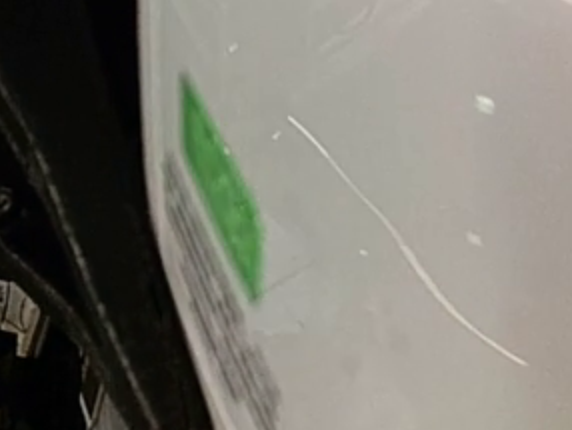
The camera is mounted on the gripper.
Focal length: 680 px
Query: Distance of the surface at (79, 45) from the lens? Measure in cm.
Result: 7.4
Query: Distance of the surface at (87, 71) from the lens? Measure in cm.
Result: 7.2
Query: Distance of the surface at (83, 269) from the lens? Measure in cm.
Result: 6.5
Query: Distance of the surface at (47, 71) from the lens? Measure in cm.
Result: 7.2
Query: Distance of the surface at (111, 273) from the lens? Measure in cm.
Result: 6.5
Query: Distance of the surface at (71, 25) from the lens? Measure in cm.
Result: 7.5
